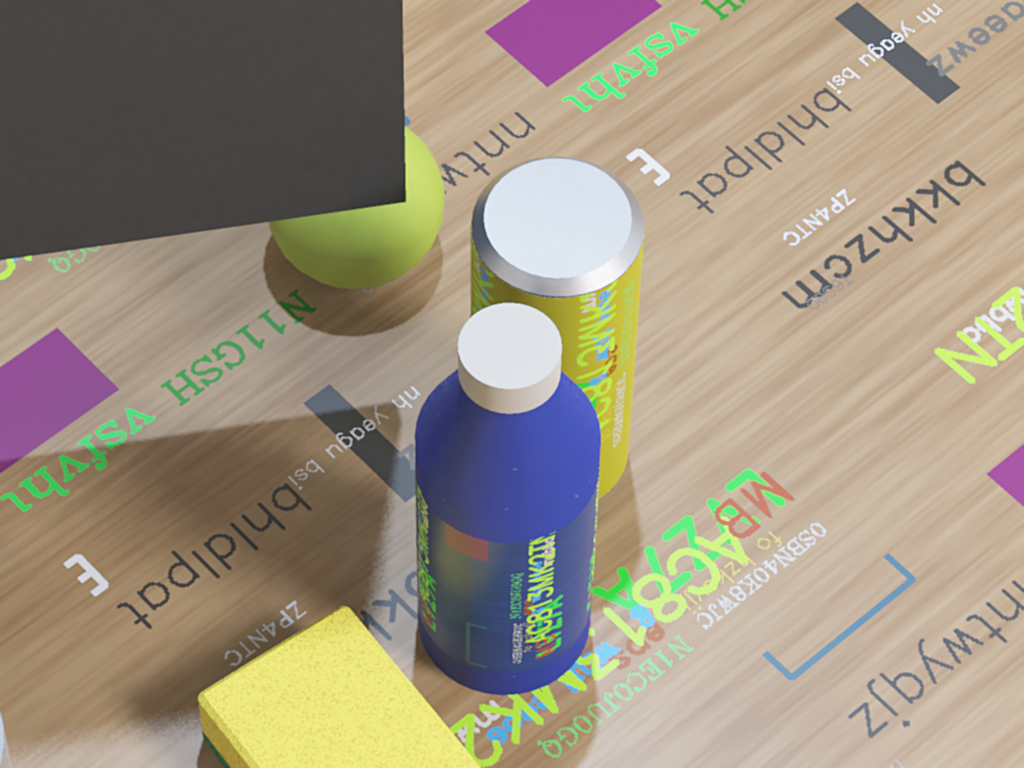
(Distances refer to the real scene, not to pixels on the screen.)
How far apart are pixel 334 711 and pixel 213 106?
0.630 feet

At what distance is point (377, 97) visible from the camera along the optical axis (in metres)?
1.154

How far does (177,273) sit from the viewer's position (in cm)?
130.0

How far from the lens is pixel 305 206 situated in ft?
3.915

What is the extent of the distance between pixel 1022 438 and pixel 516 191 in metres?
0.218

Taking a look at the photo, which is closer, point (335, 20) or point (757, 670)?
point (335, 20)

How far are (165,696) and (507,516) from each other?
0.154m

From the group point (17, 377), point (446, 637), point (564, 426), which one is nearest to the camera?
point (564, 426)

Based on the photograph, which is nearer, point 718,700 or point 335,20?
point 335,20

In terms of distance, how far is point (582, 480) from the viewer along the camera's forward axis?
1124mm

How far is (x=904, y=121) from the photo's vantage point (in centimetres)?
134.1

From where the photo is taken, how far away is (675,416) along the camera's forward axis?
1.270 meters

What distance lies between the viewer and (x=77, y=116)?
1.134m

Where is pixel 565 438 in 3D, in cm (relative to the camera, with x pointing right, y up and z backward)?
(1.6, -1.6, -111.4)

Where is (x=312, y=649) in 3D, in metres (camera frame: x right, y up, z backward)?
(-0.063, -0.084, -1.186)

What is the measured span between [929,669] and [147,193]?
29.4 cm

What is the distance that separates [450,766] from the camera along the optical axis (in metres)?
1.163
